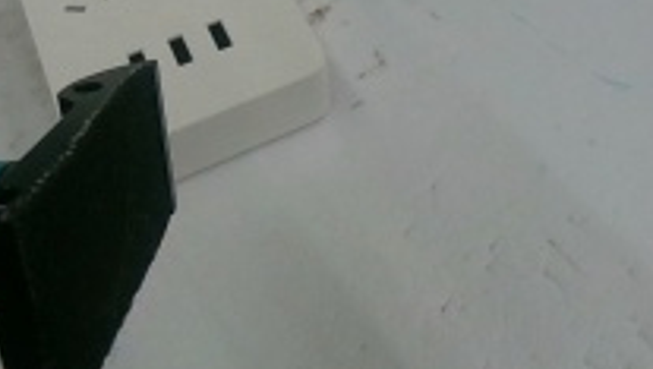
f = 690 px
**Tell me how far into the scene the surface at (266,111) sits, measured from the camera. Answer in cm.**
23

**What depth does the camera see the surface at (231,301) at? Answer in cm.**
22

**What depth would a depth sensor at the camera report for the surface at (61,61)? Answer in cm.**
23

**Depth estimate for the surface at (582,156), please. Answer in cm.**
24

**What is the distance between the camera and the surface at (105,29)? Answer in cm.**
23

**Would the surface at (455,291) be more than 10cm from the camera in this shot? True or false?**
true

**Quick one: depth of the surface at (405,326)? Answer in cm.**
21

